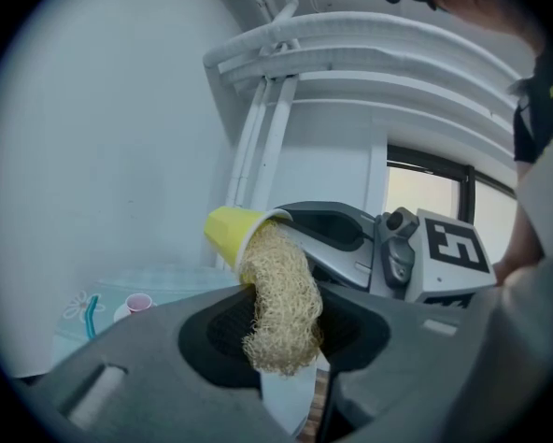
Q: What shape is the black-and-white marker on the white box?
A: Roughly square
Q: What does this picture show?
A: A wide-angle view past gripper jaws shows a pale, tangled, mesh-like bundle in front of a yellow cup, with a second gripper device, a pale blue-green covered surface, white pipes and part of a person nearby.
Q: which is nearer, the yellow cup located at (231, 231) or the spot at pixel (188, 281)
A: The yellow cup located at (231, 231) is nearer.
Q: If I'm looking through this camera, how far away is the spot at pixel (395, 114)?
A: 62.1cm.
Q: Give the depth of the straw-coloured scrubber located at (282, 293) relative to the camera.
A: The camera is 7.9cm from the straw-coloured scrubber located at (282, 293).
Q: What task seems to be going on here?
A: Hand-held grippers seem to be moving a tangled, straw-coloured bundle into or out of a yellow cup.
